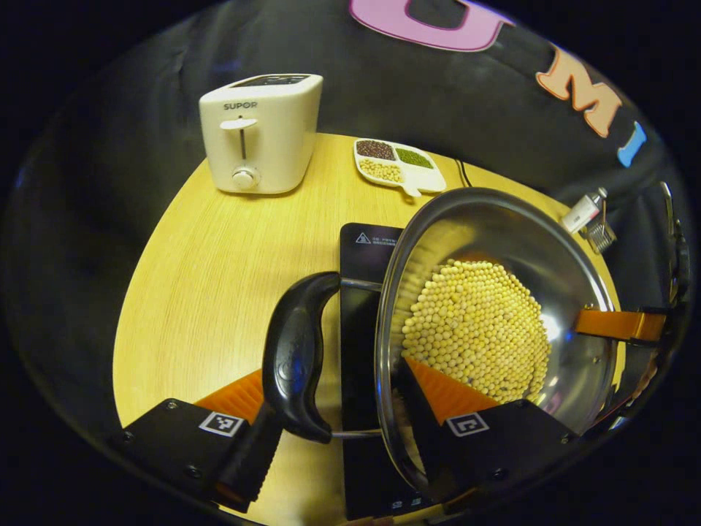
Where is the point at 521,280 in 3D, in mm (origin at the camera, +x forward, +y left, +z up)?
(207, -189, -20)

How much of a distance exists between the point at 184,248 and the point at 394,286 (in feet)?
0.781

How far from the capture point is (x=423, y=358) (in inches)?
5.89

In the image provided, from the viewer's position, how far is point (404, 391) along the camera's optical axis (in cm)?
10.8

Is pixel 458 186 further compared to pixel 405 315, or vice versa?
pixel 458 186

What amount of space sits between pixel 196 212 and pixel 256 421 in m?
0.280

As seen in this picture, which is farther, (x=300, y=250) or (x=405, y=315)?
(x=300, y=250)

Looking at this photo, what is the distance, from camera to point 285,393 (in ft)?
0.251

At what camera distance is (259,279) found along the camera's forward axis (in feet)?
0.719

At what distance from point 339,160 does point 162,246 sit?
1.018 feet

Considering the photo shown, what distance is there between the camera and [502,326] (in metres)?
0.175

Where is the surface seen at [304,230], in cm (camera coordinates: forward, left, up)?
(26.5, 5.4, 4.3)

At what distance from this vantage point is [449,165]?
449 mm

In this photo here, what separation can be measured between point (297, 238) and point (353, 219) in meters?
0.078

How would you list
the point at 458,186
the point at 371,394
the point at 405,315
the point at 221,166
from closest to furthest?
the point at 371,394 < the point at 405,315 < the point at 221,166 < the point at 458,186

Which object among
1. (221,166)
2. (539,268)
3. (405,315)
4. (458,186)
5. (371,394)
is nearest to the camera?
(371,394)

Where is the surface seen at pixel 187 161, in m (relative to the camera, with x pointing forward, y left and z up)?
(0.392, 0.373, 0.270)

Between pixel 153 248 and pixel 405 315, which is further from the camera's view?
pixel 153 248

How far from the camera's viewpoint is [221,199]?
26.7 cm

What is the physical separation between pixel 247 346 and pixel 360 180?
30.1 centimetres

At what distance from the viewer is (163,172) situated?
0.366m

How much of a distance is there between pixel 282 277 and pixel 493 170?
605 mm

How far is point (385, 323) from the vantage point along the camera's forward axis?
0.097 meters
